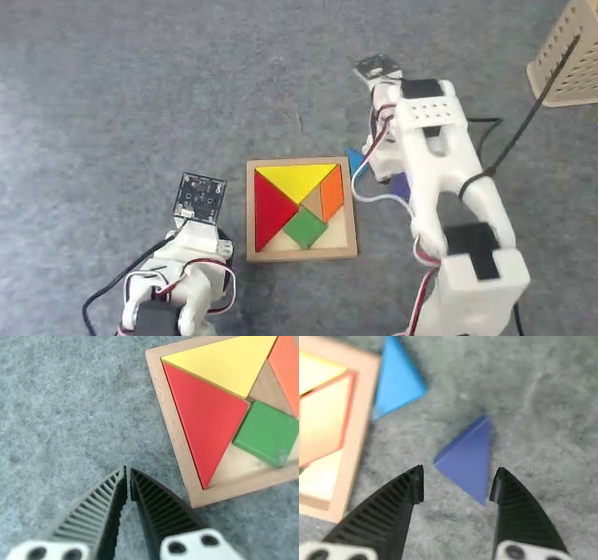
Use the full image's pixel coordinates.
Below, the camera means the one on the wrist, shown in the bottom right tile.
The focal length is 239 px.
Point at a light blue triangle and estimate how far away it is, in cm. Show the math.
Pixel: (395, 376)
Endpoints: (380, 375), (425, 383)
Apparent size = √((425 − 380)² + (383 − 375)²) = 46 px
True size ≈ 2.4 cm
Distance from the camera = focal length × true size / apparent size = 239 × 2.4 / 46 = 12.5 cm
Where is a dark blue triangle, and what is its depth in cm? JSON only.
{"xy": [468, 457], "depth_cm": 13.5}
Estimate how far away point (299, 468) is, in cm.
15.0
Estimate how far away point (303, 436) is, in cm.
13.7
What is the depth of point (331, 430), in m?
0.135
